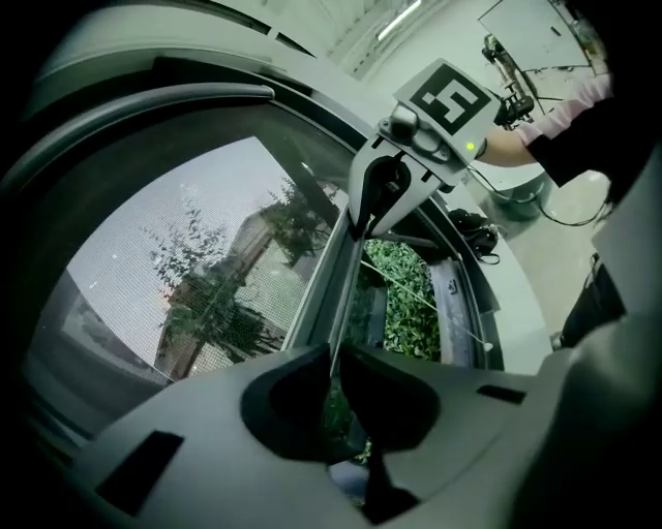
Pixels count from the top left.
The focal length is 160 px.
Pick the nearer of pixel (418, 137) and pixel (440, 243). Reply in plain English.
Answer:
That's pixel (418, 137).
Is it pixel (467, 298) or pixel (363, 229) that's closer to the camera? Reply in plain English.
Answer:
Pretty sure it's pixel (363, 229).
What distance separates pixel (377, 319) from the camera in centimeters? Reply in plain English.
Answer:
About 59.0 cm from the camera.
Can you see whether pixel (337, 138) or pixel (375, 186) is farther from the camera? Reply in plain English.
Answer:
The more distant is pixel (337, 138).
